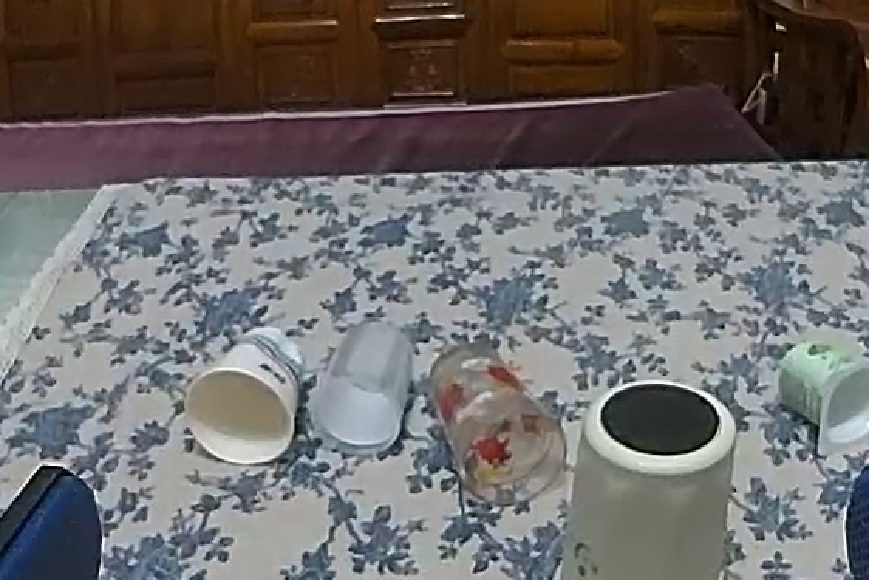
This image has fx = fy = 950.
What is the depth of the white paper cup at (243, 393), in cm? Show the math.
True size ≈ 9.1 cm
Edges: (230, 463), (256, 329)
Size in the image = √((256 - 230)² + (463 - 329)²) = 136 px
Distance = focal length × true size / size in the image = 950 × 9.1 / 136 = 63.6 cm
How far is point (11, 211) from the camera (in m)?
0.981
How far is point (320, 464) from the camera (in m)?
0.591
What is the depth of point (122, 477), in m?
0.570
